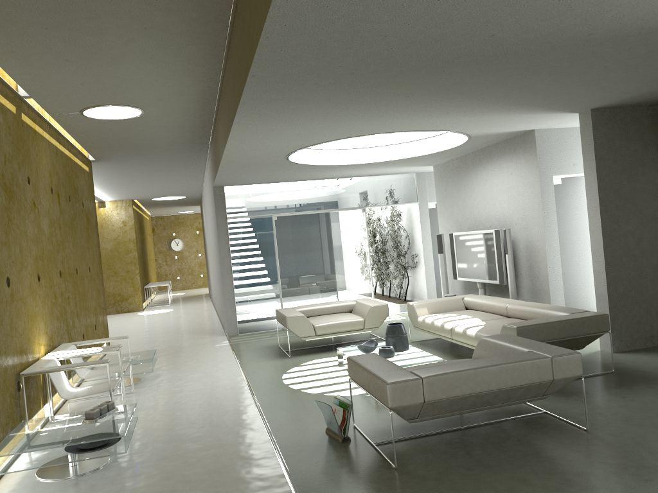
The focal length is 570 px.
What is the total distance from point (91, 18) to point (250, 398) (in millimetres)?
3768

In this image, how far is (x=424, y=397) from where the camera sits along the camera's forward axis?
3.79m

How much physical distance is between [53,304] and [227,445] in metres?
3.03

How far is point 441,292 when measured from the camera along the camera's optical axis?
37.5 feet

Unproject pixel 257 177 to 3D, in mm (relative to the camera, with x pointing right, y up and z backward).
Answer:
(-1184, 1151, -9499)

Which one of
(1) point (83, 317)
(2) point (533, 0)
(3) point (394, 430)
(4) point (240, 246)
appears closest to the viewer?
(2) point (533, 0)

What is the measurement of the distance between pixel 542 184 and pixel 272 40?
5088 millimetres

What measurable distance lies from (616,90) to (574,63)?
1404mm

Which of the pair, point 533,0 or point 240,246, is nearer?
point 533,0

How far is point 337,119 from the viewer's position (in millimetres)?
5532

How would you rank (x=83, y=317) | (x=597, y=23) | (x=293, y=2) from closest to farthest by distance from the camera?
(x=293, y=2), (x=597, y=23), (x=83, y=317)

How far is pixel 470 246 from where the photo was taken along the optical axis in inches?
345

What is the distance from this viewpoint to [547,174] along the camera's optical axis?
7.30 metres

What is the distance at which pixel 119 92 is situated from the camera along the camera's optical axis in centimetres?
599

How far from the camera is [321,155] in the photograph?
8.66m

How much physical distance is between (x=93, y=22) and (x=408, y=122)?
3.19 metres

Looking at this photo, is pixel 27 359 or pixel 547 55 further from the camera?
pixel 27 359

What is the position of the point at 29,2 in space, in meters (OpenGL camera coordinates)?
(-1.98, 1.62, -3.78)

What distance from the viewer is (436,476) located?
357 cm

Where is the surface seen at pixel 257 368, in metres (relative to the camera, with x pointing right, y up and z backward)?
(-0.90, -1.56, -7.25)

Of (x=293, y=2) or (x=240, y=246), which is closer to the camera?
(x=293, y=2)

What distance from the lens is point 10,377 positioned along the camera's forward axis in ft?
15.4

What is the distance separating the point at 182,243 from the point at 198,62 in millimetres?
20096
